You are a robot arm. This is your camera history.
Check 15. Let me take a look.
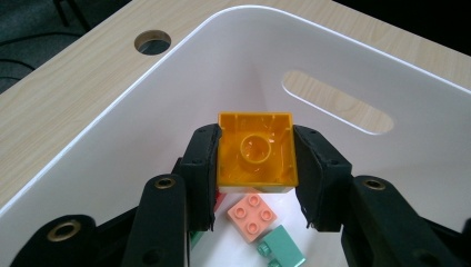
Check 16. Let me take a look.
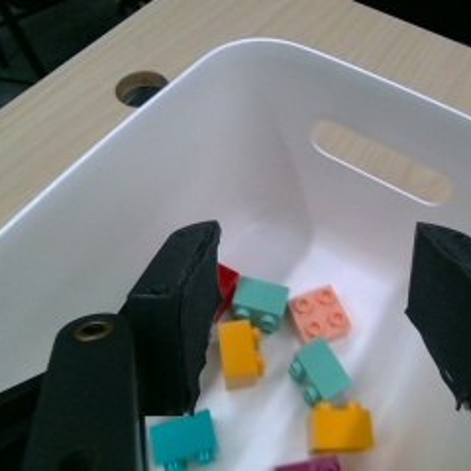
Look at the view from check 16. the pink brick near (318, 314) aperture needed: 0.034 m
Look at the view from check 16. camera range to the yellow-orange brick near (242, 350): 0.240 m
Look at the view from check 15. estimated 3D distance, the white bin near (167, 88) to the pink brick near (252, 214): 0.131 m
